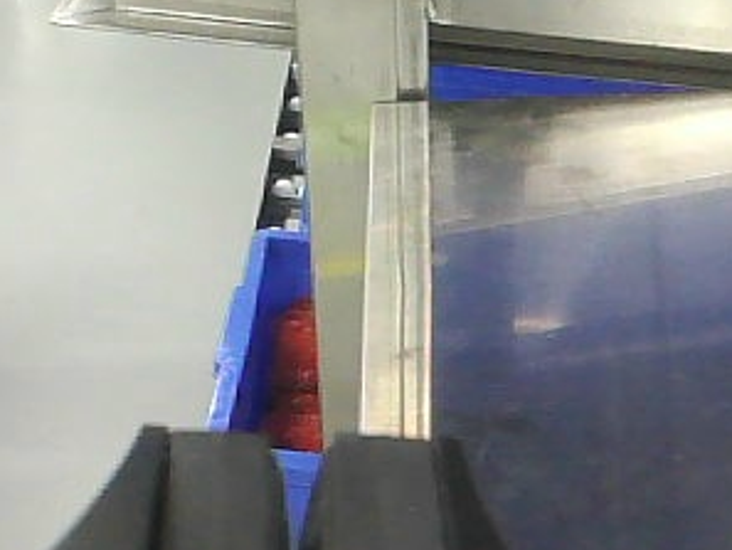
Operator: At what distance from the camera does the surface at (427, 358) appear in mm? Reply in plain English.
Robot: Approximately 398 mm.
Operator: I'd like the distance from the camera to the surface at (25, 390). (in mm) Reply in plain English.
Robot: Its depth is about 1672 mm.
Operator: Going by depth from the camera, is the surface at (582, 119) the nearer one relative to the surface at (649, 489)?
Robot: No
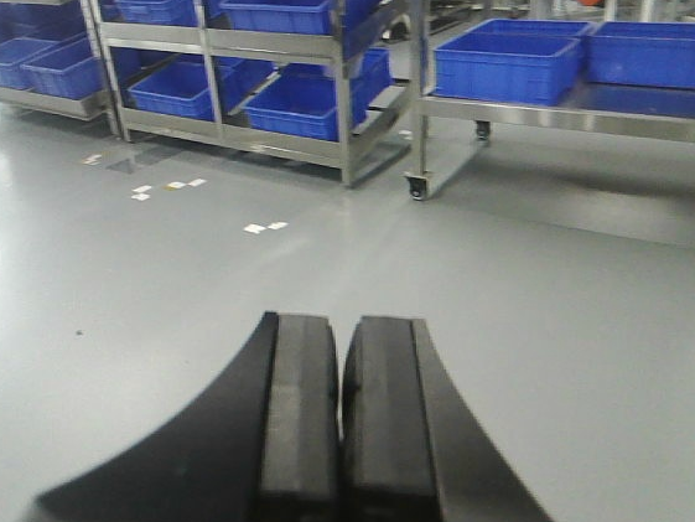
Operator: At what distance from the camera does the surface at (123, 308) appear in mm? Reply in plain English.
Robot: Approximately 1694 mm.
Operator: I'd like the distance from the camera to the surface at (186, 112). (in mm) Reply in plain English.
Robot: Its depth is about 2552 mm.
Operator: Going by depth from the camera, is the surface at (238, 168) the nearer one relative to the surface at (546, 365)?
Robot: No
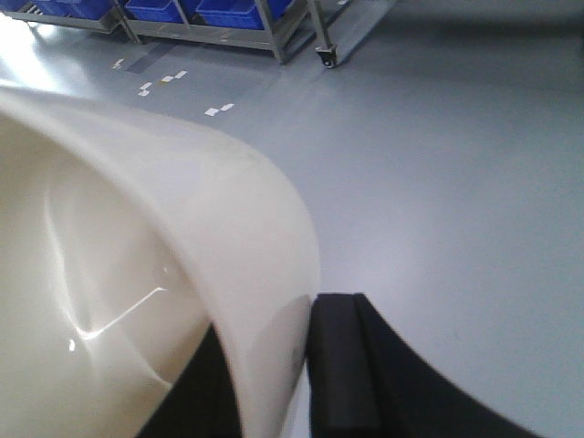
Operator: At what distance from the camera does the surface at (250, 155) appear in mm? Reply in plain English.
Robot: Approximately 147 mm.
Operator: I'd like the distance from the camera to the surface at (215, 356). (in mm) Reply in plain English.
Robot: Its depth is about 88 mm.
Operator: Going by depth from the camera, is the surface at (255, 269) the nearer one relative to the surface at (19, 303)?
Robot: Yes
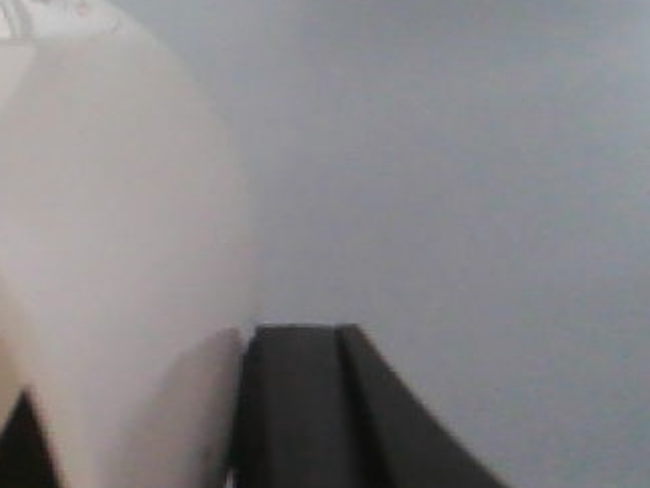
Operator: At what distance from the camera does the surface at (492, 159) appear in mm? Reply in plain English.
Robot: Approximately 1402 mm.
Operator: I'd like the distance from the camera to the surface at (328, 177). (in mm) Reply in plain English.
Robot: Its depth is about 1445 mm.
Operator: Going by depth from the camera, is the surface at (378, 241) the nearer one relative to the surface at (386, 384)?
Robot: No
